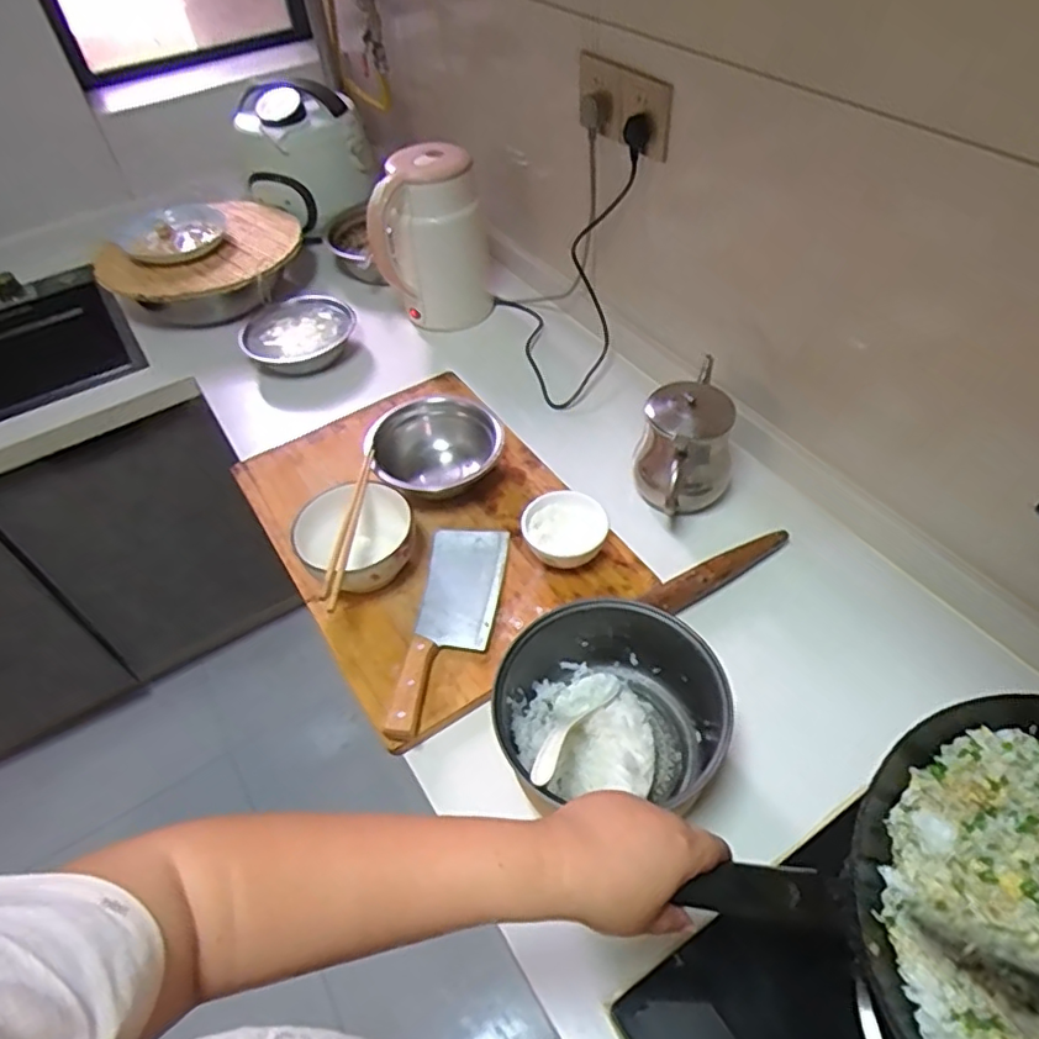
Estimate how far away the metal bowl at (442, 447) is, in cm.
92.4
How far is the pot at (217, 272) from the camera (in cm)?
124.9
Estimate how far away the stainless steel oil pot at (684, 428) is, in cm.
88.2
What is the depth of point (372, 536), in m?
0.786
